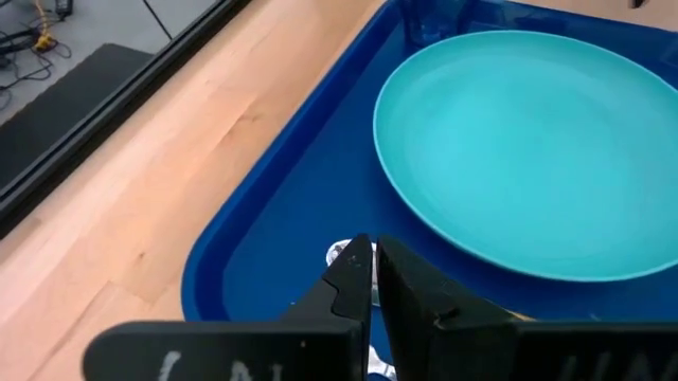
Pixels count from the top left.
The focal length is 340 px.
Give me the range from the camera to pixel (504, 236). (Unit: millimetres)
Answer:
252 millimetres
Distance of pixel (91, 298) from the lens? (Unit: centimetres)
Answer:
25.2 centimetres
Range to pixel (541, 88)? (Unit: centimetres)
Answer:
32.5 centimetres
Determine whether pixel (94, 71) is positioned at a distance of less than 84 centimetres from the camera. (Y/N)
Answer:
N
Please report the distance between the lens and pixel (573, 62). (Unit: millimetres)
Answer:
318 millimetres
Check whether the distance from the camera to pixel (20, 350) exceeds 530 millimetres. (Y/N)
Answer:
N
